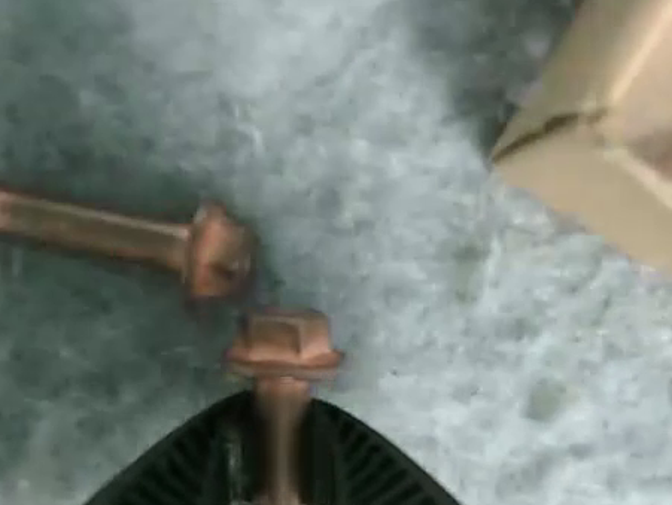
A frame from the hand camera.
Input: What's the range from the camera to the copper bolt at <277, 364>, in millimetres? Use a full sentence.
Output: The estimated depth of the copper bolt at <277, 364> from the camera is 115 mm.
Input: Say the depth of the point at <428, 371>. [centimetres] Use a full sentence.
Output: From where the picture was taken, the point at <428, 371> is about 13.3 cm away.
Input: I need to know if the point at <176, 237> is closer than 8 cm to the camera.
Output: no
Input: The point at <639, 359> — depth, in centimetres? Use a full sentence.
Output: Seen from the camera, the point at <639, 359> lies at a depth of 13.5 cm.
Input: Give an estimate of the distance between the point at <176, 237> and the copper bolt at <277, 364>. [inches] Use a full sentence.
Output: The segment joining the point at <176, 237> and the copper bolt at <277, 364> has a length of 1.2 in.
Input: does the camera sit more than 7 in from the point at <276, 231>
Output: no
